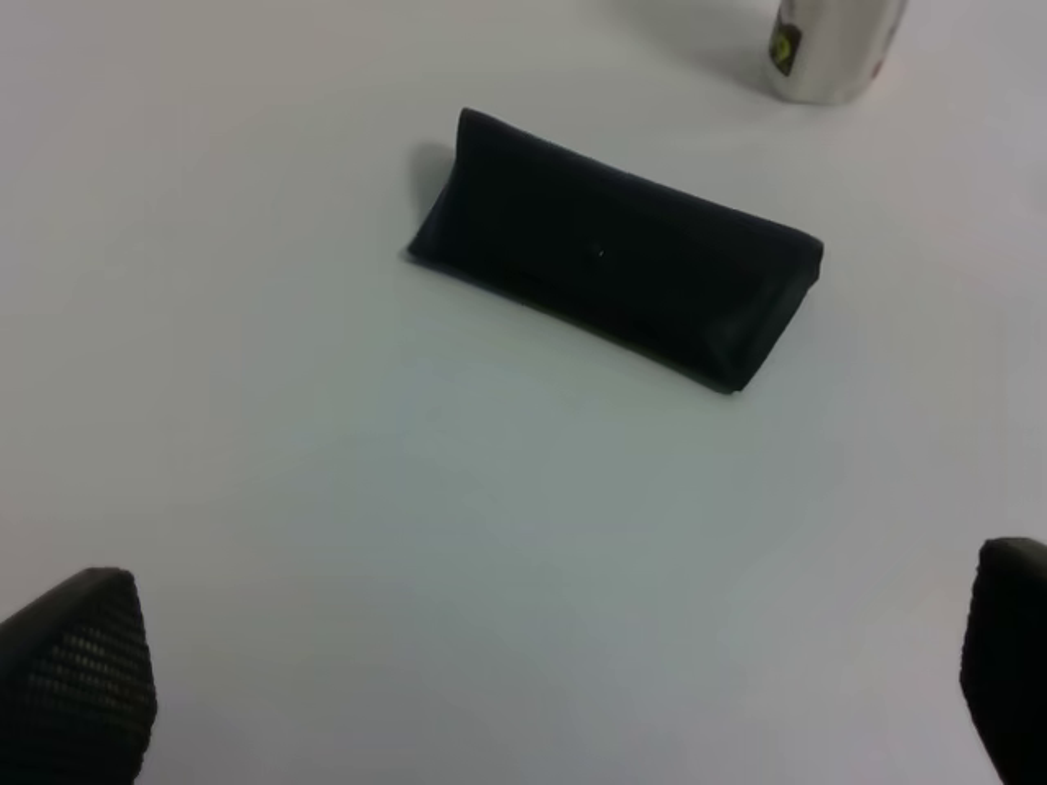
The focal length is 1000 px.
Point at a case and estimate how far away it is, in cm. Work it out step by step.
Position in the image: (615, 247)
Edge pixels: (446, 187), (790, 322)
Size in the image = √((790 − 446)² + (322 − 187)²) = 370 px
Actual size ≈ 14.9 cm
Depth = focal length × actual size / size in the image = 1000 × 14.9 / 370 = 40.3 cm
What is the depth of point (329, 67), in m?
0.48
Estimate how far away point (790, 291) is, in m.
0.39
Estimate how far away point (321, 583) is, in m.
0.34
